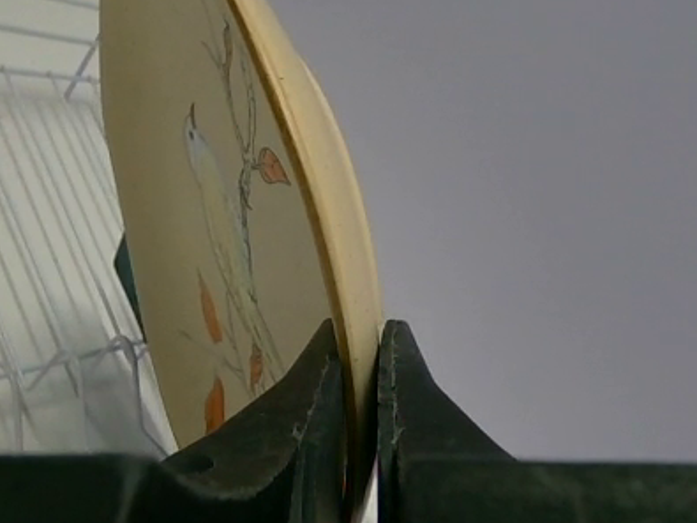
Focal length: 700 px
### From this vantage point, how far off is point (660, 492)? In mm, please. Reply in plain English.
32 millimeters.

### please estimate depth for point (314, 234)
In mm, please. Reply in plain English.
Somewhere near 121 millimeters.

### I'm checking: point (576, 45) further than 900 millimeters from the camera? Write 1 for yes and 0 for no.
0

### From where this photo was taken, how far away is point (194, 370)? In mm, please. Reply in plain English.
About 256 millimeters.

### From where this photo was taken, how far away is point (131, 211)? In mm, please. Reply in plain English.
Depth: 269 millimeters.

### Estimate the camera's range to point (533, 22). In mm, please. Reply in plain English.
It's about 464 millimeters away.

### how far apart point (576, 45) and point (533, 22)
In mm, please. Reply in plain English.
Approximately 35 millimeters.

